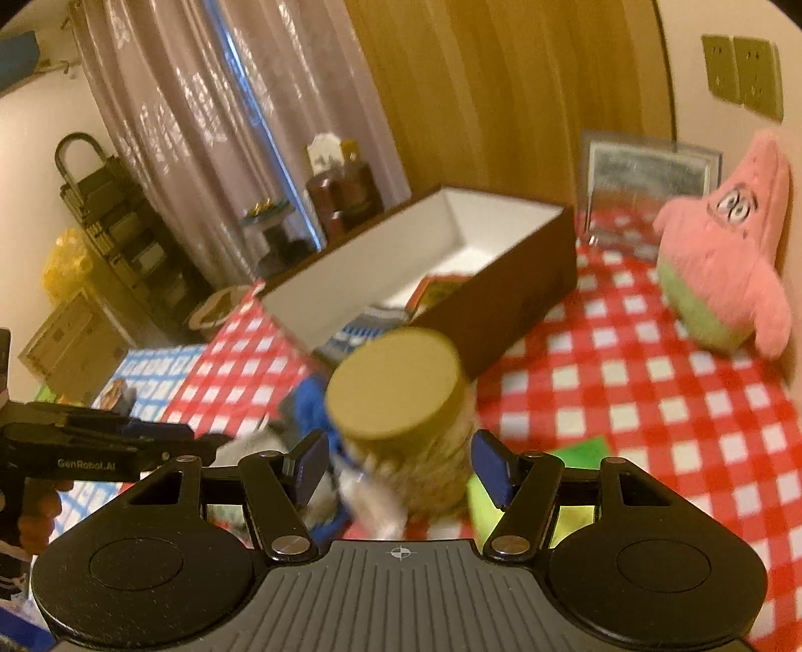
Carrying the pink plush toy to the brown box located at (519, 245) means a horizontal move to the left in the frame.
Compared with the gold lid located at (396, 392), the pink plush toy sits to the right in the photo.
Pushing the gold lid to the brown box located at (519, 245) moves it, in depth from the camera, farther
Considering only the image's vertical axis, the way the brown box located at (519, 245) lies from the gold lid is up.
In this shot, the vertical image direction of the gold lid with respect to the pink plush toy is down.
